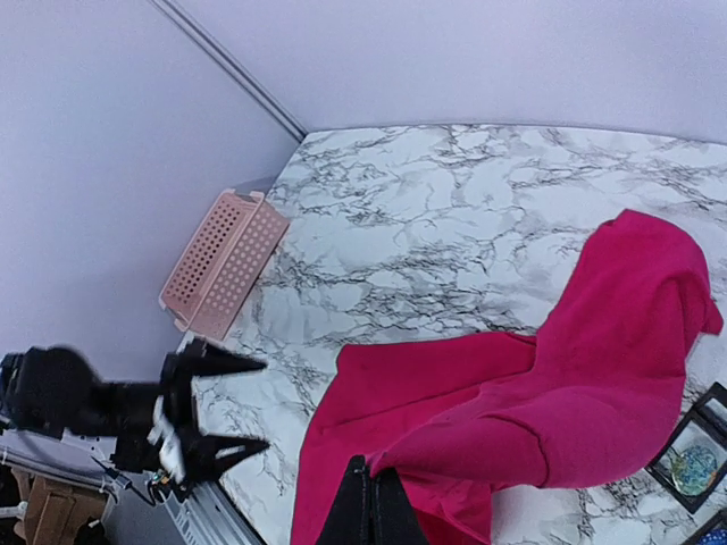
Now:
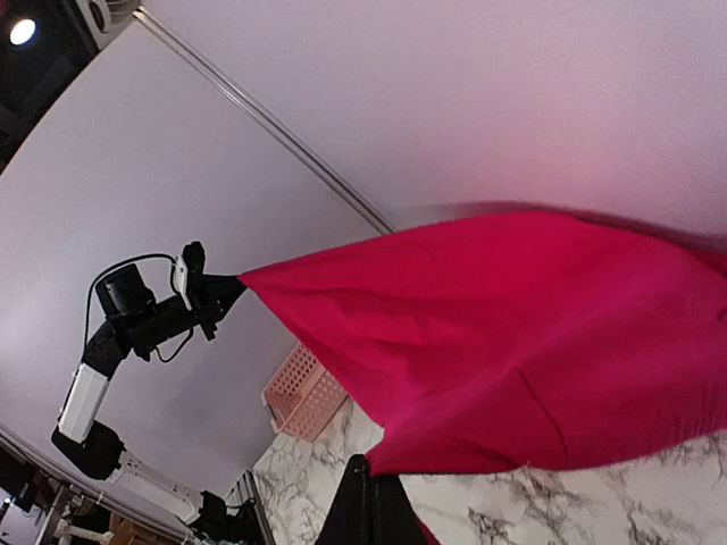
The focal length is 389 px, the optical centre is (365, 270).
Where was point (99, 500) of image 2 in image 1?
[4, 458]
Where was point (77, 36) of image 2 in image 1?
out of view
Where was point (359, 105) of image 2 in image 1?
out of view
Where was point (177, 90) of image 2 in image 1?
out of view
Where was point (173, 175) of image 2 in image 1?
[58, 60]
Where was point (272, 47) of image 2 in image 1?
out of view
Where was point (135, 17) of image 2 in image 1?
out of view
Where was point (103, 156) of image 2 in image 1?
out of view
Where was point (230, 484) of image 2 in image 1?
hidden
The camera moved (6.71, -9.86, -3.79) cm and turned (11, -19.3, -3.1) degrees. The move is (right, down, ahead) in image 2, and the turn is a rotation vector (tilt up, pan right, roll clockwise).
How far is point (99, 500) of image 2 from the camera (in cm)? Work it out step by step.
In image 1: (4, 458)
Lens distortion: too large to triangulate
Depth by eye ≈ 71.5 cm
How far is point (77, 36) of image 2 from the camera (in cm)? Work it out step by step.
In image 1: out of view, so can't triangulate
Depth by eye ≈ 182.2 cm
